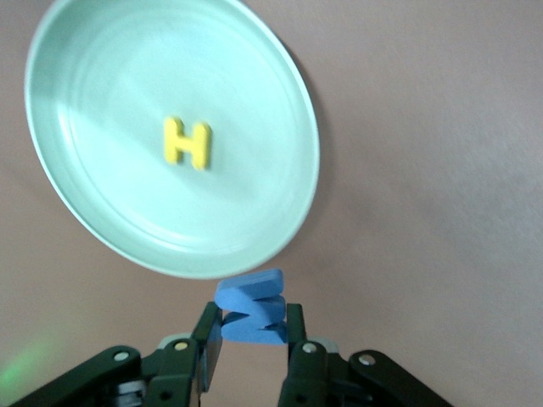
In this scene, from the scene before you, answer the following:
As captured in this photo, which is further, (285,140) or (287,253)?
(287,253)

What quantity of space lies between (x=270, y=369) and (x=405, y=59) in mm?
298

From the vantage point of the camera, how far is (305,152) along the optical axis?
20.4 centimetres

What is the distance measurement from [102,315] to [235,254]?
19.4cm

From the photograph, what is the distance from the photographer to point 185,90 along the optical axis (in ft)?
0.71

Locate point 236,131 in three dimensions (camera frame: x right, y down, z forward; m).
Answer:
(-0.025, -0.051, 0.221)

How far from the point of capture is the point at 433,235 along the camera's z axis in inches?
9.18

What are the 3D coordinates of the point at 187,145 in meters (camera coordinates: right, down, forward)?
(-0.058, -0.042, 0.223)

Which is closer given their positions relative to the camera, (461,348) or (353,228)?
(353,228)

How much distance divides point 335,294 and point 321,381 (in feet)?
0.61

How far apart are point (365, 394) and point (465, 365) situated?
23.8 cm

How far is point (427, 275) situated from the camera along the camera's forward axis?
0.25 m

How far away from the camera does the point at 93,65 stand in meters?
0.22

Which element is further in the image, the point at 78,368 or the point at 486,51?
the point at 486,51

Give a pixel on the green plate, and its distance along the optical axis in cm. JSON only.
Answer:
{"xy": [280, 94], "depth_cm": 20.2}

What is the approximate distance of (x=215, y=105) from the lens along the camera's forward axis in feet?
0.71

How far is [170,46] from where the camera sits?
20.5 cm

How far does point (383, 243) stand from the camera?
24.4 centimetres
